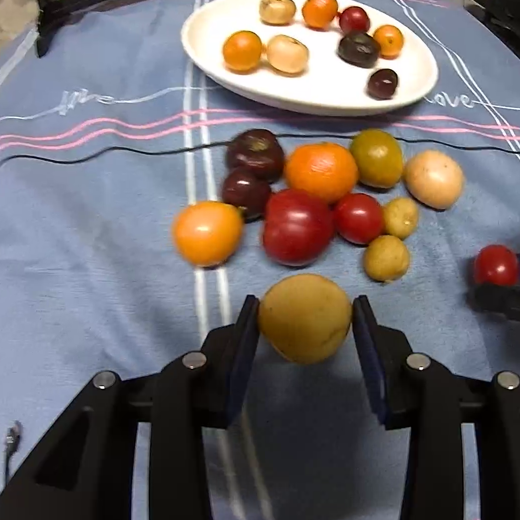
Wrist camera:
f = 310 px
Q1. After applying np.flipud to the image, which would appear lower, the large pale yellow fruit at pixel 306,312 or the red fruit at pixel 298,221?
A1. the red fruit

Q2. Towing the large pale yellow fruit at pixel 306,312 and the red fruit at pixel 298,221 away from the lens together, is the red fruit at pixel 298,221 the trailing one?
A2. no

